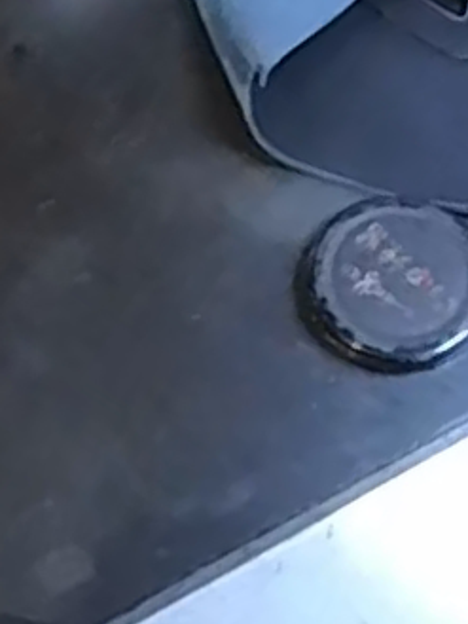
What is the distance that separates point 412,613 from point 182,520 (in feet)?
0.278

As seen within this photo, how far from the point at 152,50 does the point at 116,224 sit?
0.278 feet

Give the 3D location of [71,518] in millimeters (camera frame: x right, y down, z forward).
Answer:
(-52, 67, 381)

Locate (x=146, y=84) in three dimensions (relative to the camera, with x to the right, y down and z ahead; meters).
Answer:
(-0.035, -0.091, 0.459)

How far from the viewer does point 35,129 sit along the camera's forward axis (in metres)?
0.448

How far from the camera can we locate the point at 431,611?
0.389 meters

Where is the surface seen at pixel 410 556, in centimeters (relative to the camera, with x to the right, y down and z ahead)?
(6.1, 8.5, 39.9)

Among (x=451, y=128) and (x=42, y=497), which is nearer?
(x=42, y=497)

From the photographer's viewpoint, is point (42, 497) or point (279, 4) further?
point (279, 4)

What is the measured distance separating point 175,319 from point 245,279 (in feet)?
0.097

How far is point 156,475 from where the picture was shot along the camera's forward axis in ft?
1.269

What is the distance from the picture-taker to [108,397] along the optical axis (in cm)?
39.9

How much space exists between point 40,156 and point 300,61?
0.349 ft

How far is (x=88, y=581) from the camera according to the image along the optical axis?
37.1 centimetres

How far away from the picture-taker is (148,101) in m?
0.454

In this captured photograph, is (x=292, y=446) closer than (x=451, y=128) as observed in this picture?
Yes

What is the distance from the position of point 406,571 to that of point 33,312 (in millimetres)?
159

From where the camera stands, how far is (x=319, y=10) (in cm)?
42.3

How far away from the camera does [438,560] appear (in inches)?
15.67

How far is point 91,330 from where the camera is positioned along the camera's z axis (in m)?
0.410

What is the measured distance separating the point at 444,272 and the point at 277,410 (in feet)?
0.252
